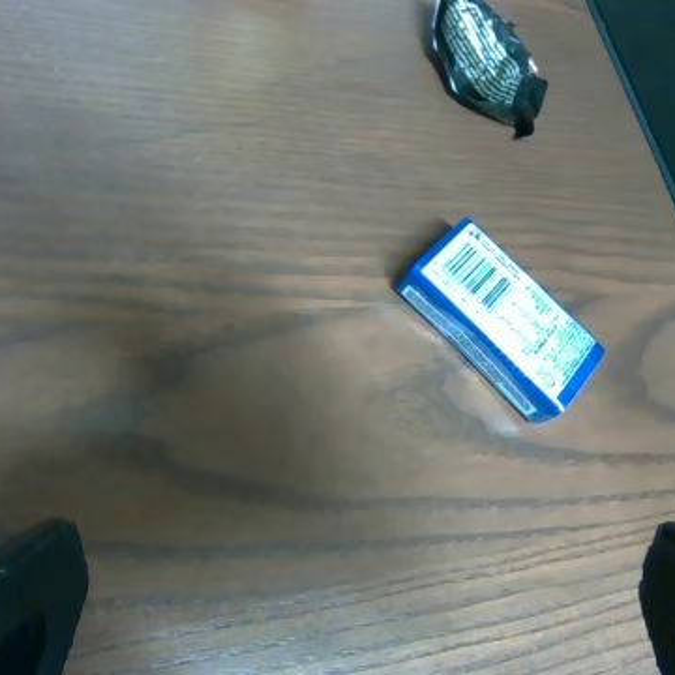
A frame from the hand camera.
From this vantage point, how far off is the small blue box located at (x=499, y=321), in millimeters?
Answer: The small blue box located at (x=499, y=321) sits about 224 millimeters away.
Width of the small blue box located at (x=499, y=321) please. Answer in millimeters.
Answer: Around 40 millimeters, I'd say.
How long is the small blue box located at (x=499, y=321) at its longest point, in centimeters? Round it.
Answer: Around 8 centimeters long.
